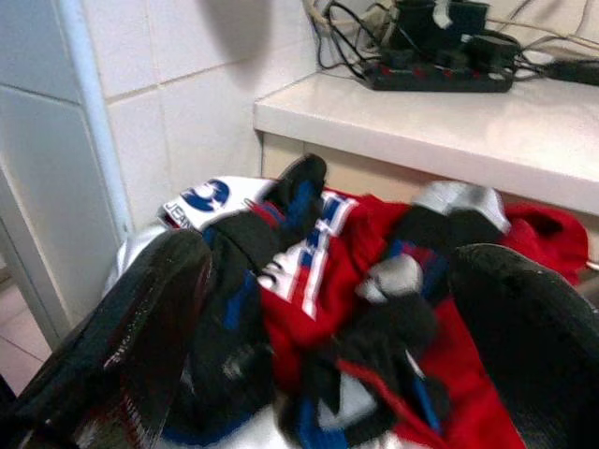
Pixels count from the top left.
Q: Say the depth of point (295, 408).
[1] 15.9 cm
[2] 10.4 cm
A: 1
Q: Point (203, 141) is how far from the camera?
[1] 19.8 cm
[2] 37.2 cm
[3] 70.0 cm
[4] 131.9 cm
A: 2
Q: between point (269, 223) and point (539, 324) which is further from camera
[1] point (539, 324)
[2] point (269, 223)
A: 2
Q: is point (430, 217) further away than 43 cm from cam
[1] No
[2] Yes
A: 1
Q: So how far away from us is point (310, 248) in this picture?
[1] 12.5 cm
[2] 95.4 cm
[3] 24.7 cm
[4] 48.5 cm
A: 3
